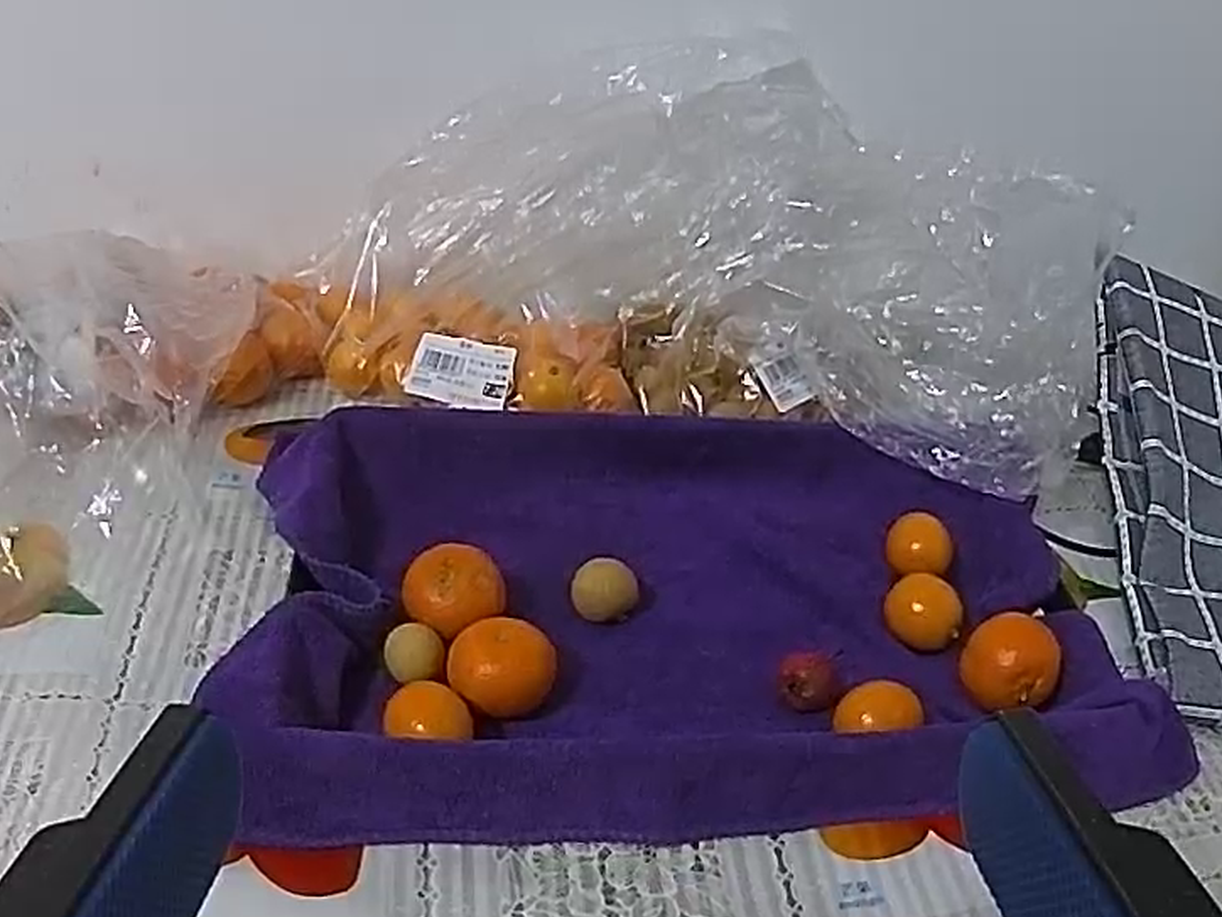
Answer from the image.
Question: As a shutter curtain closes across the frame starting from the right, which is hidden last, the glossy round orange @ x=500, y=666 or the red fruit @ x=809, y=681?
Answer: the glossy round orange

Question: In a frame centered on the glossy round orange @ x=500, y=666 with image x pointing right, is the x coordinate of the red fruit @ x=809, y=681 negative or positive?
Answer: positive

